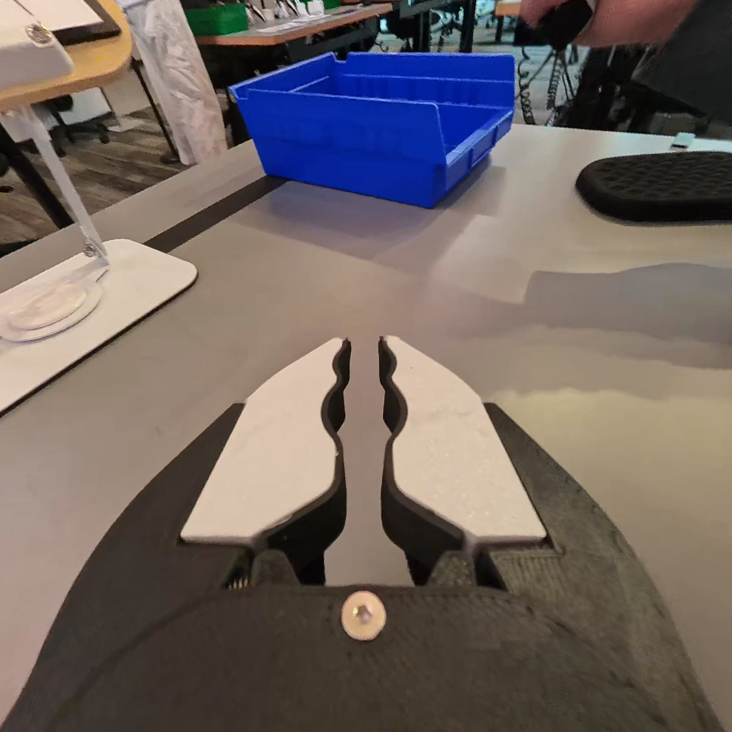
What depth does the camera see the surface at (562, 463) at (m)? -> 0.198m.
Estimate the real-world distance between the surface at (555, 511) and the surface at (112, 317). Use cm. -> Best guess: 36.6cm.
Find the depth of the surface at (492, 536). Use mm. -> It's 61mm away.
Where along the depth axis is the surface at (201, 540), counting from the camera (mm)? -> The camera is 61mm from the surface at (201, 540).
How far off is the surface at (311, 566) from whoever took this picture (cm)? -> 6.6cm or so.
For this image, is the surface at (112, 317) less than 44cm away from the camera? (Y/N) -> Y
